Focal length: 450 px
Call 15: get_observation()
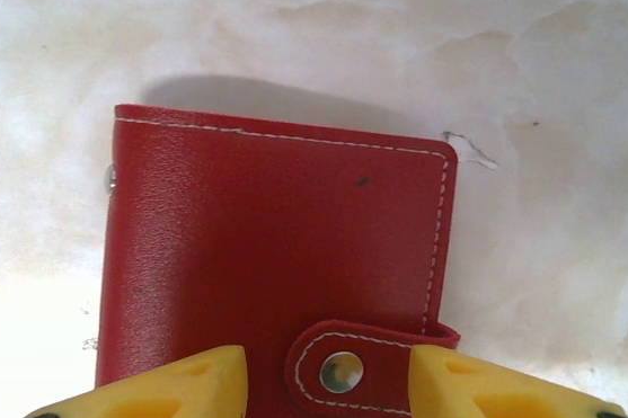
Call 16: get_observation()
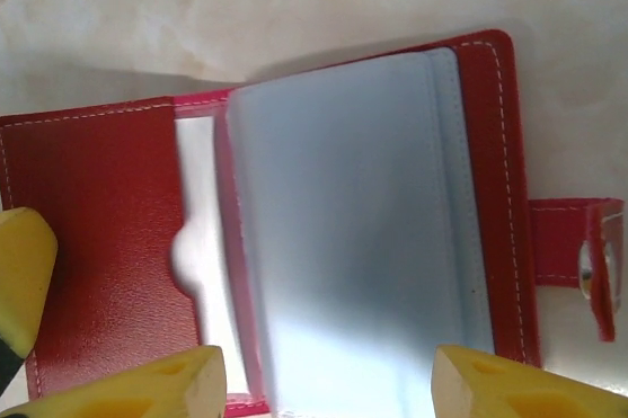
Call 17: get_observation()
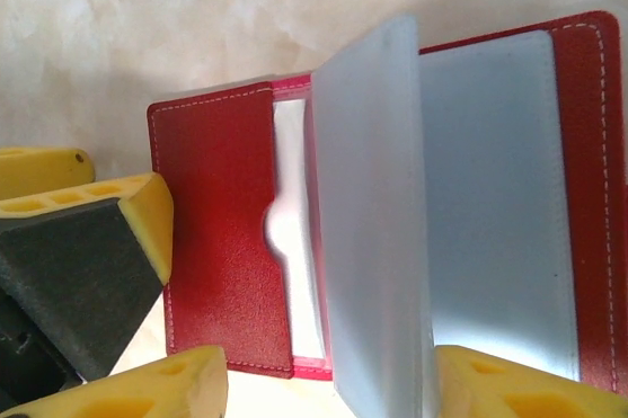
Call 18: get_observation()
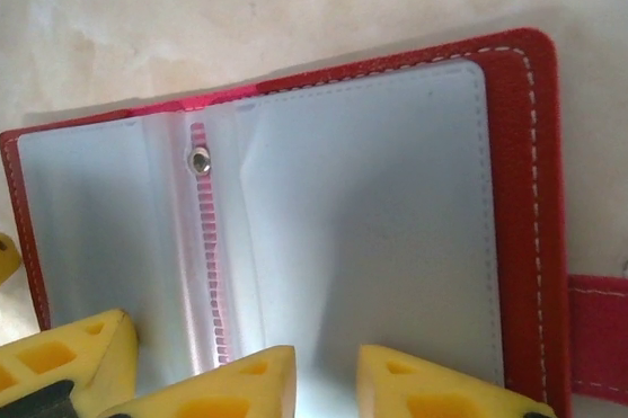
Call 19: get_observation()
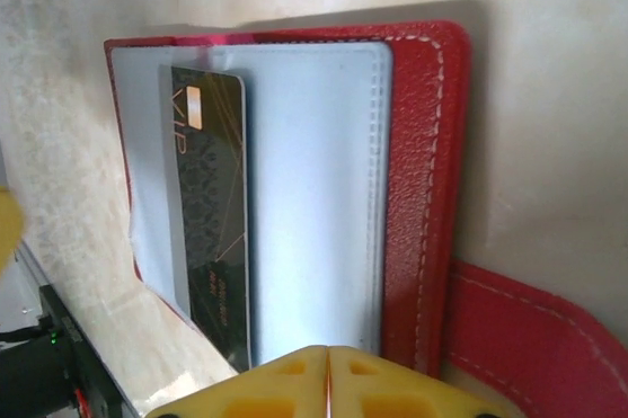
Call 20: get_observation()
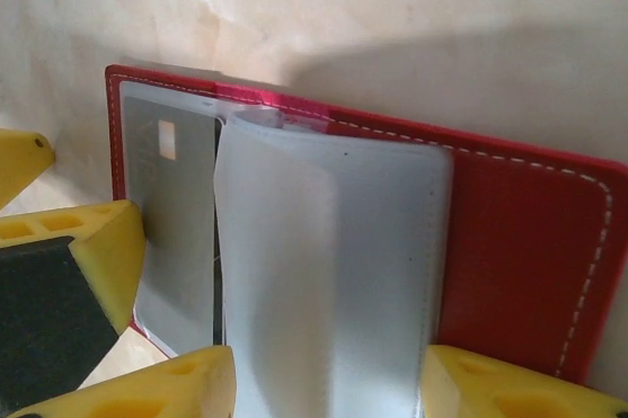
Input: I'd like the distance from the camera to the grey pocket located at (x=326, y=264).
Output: 87 millimeters
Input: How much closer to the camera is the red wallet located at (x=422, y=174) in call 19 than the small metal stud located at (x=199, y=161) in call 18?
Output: 30 millimeters
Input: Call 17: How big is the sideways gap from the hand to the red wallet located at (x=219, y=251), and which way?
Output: 40 millimeters to the left
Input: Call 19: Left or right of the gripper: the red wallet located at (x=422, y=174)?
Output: Right
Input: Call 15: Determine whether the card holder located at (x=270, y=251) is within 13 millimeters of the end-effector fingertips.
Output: No
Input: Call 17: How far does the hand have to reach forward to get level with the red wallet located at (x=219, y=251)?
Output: 73 millimeters
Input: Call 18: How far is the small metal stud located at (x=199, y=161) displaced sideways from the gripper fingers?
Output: 32 millimeters to the left
